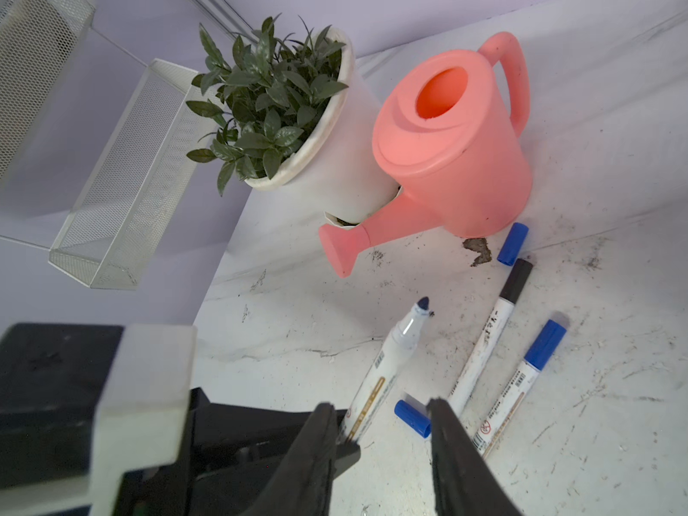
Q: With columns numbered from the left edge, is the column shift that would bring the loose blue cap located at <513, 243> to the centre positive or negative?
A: negative
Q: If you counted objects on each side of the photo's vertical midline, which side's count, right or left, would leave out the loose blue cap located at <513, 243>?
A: left
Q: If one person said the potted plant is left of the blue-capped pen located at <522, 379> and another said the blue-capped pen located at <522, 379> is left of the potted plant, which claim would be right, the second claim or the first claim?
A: the first claim
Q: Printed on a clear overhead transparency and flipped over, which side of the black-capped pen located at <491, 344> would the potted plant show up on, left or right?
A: right
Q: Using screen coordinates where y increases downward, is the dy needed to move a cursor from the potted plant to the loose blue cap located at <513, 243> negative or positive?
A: positive
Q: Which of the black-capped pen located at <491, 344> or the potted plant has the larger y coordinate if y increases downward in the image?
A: the black-capped pen
